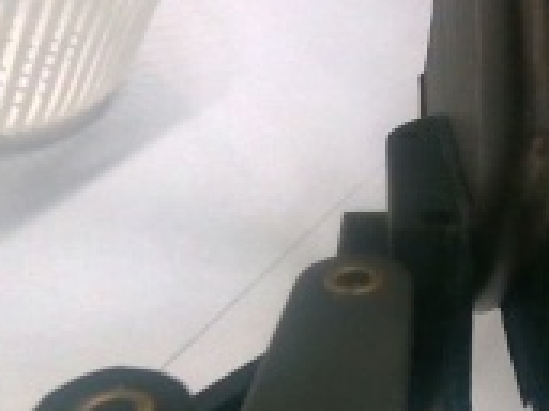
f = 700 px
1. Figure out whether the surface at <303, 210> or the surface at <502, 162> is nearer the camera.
the surface at <502, 162>
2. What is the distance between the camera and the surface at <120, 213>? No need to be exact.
29 cm
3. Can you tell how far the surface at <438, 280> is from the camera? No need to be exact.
9 cm
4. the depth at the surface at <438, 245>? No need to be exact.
9 cm
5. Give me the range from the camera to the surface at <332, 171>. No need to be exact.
36 cm
